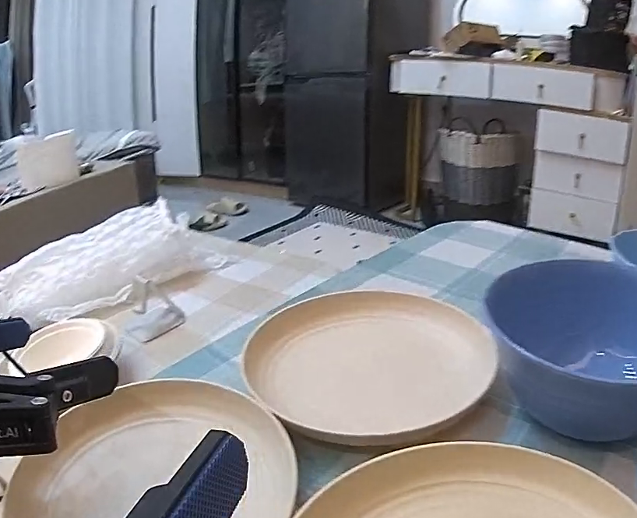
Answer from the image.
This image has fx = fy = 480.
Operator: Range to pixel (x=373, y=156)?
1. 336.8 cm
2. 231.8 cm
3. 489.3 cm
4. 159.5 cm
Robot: 2. 231.8 cm
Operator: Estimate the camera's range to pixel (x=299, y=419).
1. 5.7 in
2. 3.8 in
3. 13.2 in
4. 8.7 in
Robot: 3. 13.2 in
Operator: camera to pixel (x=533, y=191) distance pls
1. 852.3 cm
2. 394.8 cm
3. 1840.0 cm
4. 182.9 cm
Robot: 4. 182.9 cm
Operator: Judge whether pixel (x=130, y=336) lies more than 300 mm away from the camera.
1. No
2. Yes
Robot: 2. Yes
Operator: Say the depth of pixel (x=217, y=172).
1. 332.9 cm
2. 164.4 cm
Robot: 1. 332.9 cm
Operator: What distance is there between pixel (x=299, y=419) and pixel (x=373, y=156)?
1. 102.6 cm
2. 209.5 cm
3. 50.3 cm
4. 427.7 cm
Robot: 2. 209.5 cm
